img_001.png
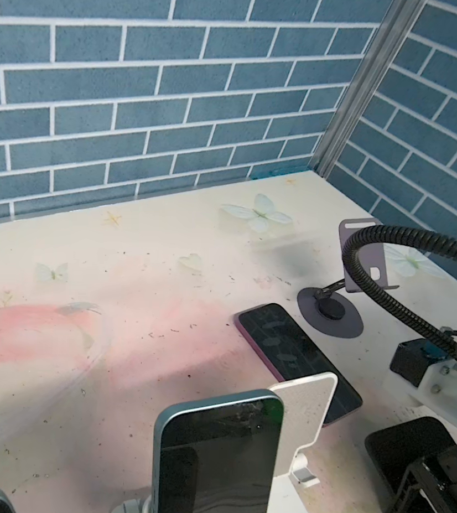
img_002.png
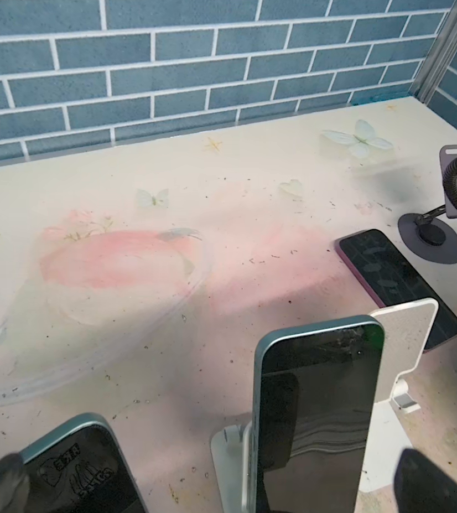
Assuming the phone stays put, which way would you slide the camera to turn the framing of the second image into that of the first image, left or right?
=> Right.
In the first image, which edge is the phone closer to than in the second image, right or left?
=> Left.
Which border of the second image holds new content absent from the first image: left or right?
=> Left.
